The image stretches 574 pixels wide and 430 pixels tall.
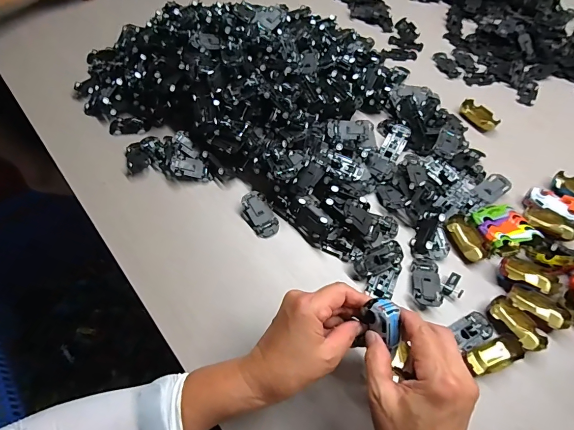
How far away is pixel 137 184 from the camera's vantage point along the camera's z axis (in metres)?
0.495

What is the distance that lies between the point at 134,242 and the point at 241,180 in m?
0.173

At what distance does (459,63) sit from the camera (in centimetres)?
66.6

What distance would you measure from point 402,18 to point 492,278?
0.539 metres

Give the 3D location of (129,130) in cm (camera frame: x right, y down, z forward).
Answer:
(-25.5, -13.6, 54.1)

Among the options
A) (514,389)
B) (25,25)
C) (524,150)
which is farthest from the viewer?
(25,25)

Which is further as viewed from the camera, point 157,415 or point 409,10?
point 409,10

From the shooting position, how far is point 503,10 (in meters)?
0.725

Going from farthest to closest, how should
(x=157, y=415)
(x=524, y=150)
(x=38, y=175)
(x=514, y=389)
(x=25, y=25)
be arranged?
(x=38, y=175)
(x=25, y=25)
(x=524, y=150)
(x=514, y=389)
(x=157, y=415)

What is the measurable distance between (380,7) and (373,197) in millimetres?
473

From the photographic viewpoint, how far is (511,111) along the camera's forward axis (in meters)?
0.621

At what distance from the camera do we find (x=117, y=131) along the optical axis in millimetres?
536

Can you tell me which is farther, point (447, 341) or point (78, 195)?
point (78, 195)

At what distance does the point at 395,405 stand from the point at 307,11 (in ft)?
2.306

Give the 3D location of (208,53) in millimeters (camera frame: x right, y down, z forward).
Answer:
(-120, -244, 515)

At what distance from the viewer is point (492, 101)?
63.2cm

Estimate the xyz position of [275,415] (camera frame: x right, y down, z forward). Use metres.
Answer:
(-0.012, 0.205, 0.356)

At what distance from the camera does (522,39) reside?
0.668 metres

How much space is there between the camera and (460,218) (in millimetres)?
487

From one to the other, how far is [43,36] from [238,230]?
668 mm

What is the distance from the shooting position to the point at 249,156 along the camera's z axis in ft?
1.617

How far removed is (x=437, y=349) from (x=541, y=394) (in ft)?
0.666
